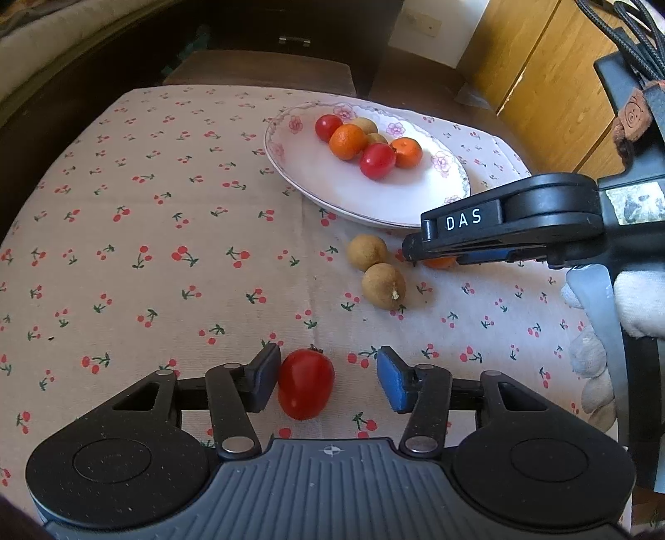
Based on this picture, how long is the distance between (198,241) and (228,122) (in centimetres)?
17.1

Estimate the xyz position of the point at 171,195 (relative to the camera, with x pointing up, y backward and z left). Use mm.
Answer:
(68, -215, 125)

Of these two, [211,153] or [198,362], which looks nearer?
[198,362]

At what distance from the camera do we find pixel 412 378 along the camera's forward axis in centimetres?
10.5

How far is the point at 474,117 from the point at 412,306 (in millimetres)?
1200

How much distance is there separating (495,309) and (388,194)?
0.133 metres

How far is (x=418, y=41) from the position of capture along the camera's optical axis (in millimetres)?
1015

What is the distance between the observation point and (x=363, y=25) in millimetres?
685

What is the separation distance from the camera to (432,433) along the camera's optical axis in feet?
0.211

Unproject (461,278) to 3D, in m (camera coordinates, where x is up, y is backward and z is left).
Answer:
(0.002, -0.237, -0.105)

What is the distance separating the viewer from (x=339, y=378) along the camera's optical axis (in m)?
0.174

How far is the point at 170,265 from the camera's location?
18.5 cm

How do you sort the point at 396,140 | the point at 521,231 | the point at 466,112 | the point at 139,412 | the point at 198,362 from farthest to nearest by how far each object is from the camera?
the point at 466,112, the point at 396,140, the point at 198,362, the point at 521,231, the point at 139,412

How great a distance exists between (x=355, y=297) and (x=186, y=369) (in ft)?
0.378

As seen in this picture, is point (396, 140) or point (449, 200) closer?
point (449, 200)

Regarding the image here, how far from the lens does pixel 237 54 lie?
401 mm

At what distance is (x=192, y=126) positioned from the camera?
0.274 metres

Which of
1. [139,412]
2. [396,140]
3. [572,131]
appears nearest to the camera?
[139,412]

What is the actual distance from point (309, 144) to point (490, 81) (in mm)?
1099

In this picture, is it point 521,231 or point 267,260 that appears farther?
point 267,260

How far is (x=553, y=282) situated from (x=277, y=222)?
0.905 feet

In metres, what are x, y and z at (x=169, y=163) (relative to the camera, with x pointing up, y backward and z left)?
(0.103, -0.234, 0.143)

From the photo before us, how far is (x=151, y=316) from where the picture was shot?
0.163 metres
